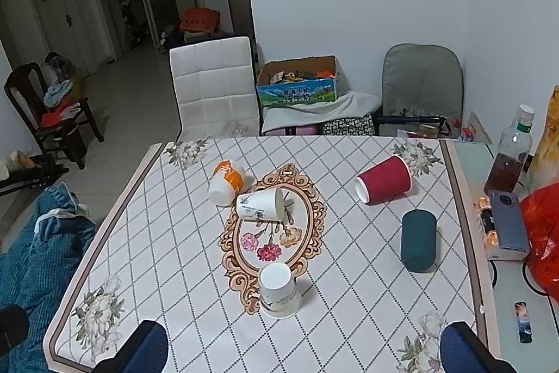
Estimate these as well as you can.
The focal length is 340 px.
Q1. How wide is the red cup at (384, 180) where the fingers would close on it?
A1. In reality, the red cup at (384, 180) is 8.5 cm wide.

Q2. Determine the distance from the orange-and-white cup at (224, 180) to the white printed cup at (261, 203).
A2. The vector from the orange-and-white cup at (224, 180) to the white printed cup at (261, 203) has a length of 11.4 cm.

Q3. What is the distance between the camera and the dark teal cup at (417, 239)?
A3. The dark teal cup at (417, 239) appears at a camera distance of 58.5 cm.

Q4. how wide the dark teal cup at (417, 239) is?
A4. The true width of the dark teal cup at (417, 239) is 6.4 cm.

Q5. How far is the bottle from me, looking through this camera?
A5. The bottle sits 62.7 cm from the camera.

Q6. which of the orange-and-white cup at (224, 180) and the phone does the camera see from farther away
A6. Comparing the phone and the orange-and-white cup at (224, 180), the more distant object is the orange-and-white cup.

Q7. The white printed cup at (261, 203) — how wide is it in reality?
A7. The true width of the white printed cup at (261, 203) is 6.8 cm.

